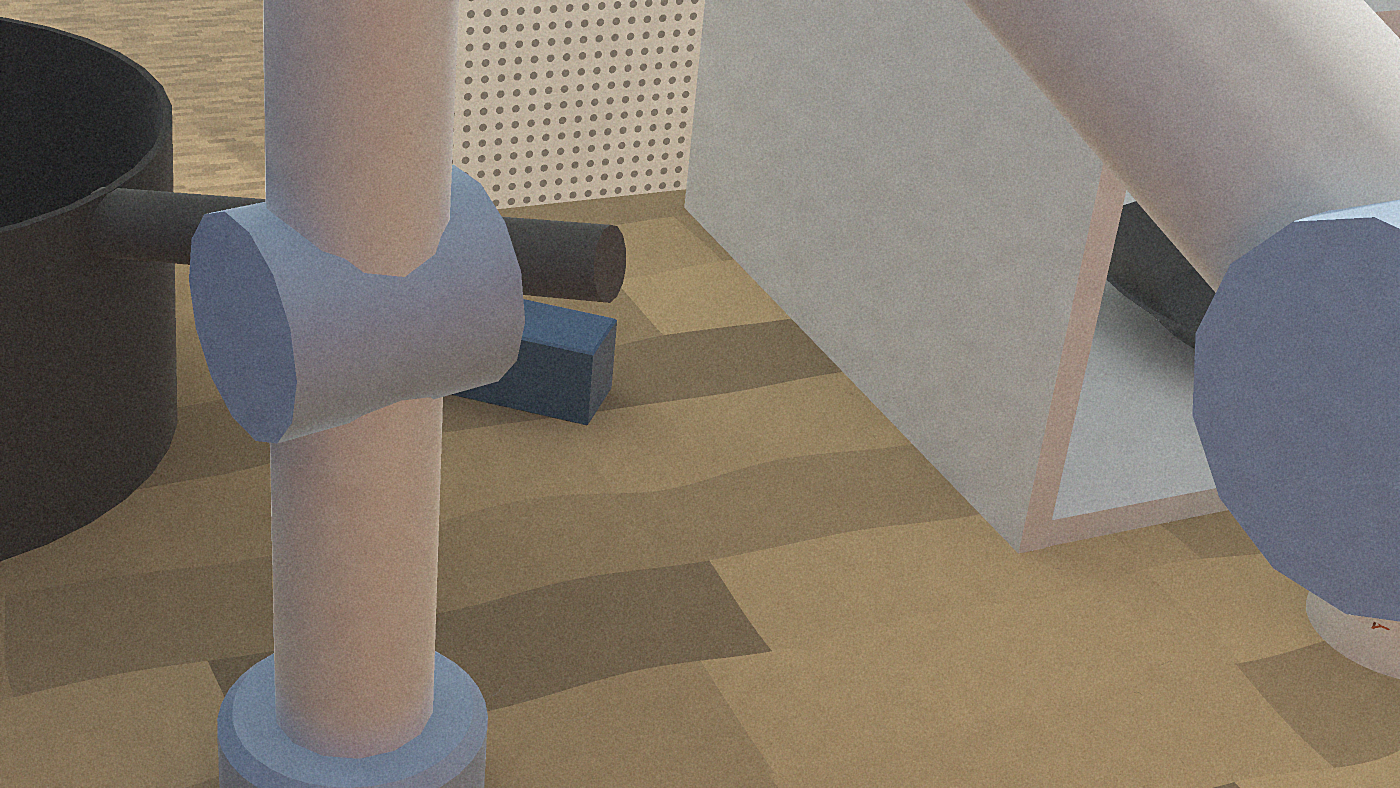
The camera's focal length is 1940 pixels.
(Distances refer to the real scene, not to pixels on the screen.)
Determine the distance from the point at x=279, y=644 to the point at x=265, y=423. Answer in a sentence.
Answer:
The segment joining the point at x=279, y=644 and the point at x=265, y=423 has a length of 78 mm.
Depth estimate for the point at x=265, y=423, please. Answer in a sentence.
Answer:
From the viewpoint of this photo, the point at x=265, y=423 is 443 mm away.
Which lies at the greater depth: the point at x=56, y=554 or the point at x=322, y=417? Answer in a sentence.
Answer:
Of the two, the point at x=56, y=554 and the point at x=322, y=417, the farther is the point at x=56, y=554.
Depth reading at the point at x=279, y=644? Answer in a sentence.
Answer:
The range from the camera to the point at x=279, y=644 is 495 mm.
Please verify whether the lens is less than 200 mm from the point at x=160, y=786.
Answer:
nope
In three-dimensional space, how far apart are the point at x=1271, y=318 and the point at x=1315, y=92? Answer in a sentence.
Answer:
The 3D distance between the point at x=1271, y=318 and the point at x=1315, y=92 comes to 31 mm.
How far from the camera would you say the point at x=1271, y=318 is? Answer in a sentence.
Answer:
In this image, the depth of the point at x=1271, y=318 is roughly 258 mm.
